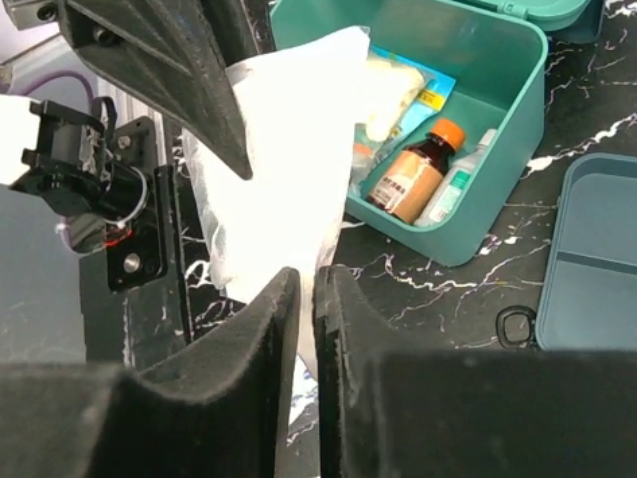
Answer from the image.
1. Depth-wise, pixel [559, 217] or pixel [115, 239]: which comes first?
Pixel [559, 217]
2. Are the camera and pixel [558, 194] separated by more than 40 inches?
Nope
3. How far is pixel [559, 217] away from pixel [156, 18]?
12.3 inches
